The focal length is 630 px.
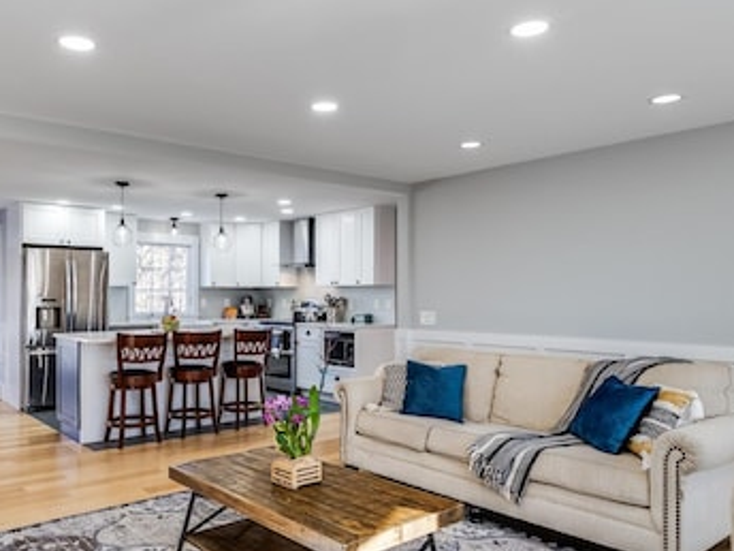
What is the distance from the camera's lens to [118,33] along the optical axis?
2603 millimetres

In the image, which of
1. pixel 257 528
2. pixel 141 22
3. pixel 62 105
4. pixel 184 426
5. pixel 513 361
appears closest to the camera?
pixel 141 22

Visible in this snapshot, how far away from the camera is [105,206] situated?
7.18 meters

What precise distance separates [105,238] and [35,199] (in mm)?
946

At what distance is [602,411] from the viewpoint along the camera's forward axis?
137 inches

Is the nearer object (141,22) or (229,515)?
(141,22)

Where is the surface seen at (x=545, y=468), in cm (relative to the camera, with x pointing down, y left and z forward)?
(100, -91, 334)

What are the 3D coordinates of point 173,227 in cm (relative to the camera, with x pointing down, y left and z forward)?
(-69, 280, 883)

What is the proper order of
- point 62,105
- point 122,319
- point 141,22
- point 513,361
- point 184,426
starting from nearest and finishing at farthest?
point 141,22
point 62,105
point 513,361
point 184,426
point 122,319

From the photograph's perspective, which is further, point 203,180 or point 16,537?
point 203,180

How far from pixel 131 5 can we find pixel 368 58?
1.10 metres

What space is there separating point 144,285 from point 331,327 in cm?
298

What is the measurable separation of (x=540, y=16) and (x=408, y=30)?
1.71 ft

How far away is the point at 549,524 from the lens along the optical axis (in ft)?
10.9

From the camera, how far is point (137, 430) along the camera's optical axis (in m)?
5.54

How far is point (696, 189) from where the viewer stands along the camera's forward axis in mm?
4504

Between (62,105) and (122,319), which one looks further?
(122,319)

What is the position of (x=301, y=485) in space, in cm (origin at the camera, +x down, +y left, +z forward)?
(92, 29, 272)

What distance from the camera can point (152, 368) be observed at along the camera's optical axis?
17.8 ft

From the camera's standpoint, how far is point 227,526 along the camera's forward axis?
296cm

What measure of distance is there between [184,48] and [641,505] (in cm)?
297

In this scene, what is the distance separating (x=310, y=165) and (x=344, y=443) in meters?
2.32

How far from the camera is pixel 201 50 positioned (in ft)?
9.22
